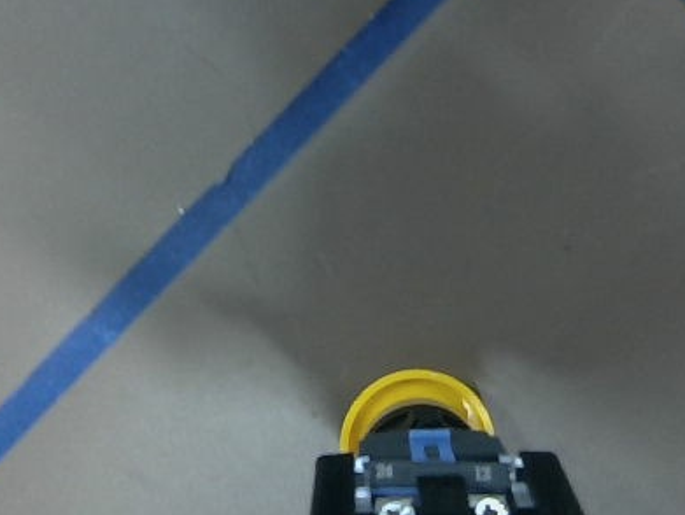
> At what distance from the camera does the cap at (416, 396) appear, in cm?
20.7
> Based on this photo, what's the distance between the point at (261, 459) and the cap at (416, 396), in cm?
4.5
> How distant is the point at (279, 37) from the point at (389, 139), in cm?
3.8
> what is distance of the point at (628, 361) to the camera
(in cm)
21.1
